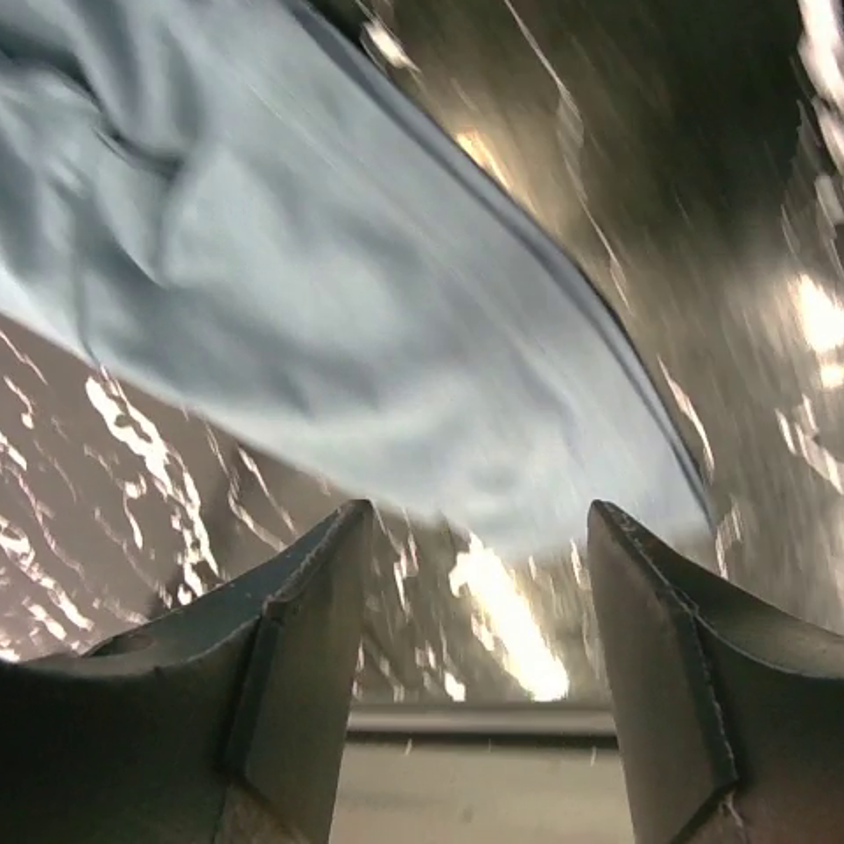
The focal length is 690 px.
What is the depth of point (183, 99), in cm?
18.7
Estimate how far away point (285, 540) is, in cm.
31.0
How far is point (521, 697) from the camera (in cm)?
32.1
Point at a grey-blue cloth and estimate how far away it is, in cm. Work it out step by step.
Position in the image: (187, 189)
Endpoints: (235, 434), (394, 89)
Apparent size = √((394 − 235)² + (434 − 89)²) = 380 px
Actual size ≈ 11.2 cm
Distance from the camera = focal length × actual size ÷ apparent size = 690 × 11.2 ÷ 380 = 20.3 cm
